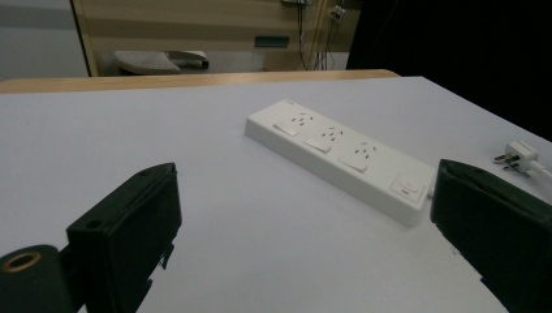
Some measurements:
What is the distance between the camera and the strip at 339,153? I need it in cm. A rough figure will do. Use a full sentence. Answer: From the lens, the strip at 339,153 is about 31 centimetres away.
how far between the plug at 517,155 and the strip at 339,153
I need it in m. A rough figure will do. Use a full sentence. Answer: A string stretched from the plug at 517,155 to the strip at 339,153 would measure 0.27 metres.
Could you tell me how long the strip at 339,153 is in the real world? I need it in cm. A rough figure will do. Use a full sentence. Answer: The real-world length of the strip at 339,153 comes to approximately 21 centimetres.
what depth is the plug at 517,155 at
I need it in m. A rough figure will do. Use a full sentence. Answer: The plug at 517,155 has a depth from the camera of 0.38 metres.
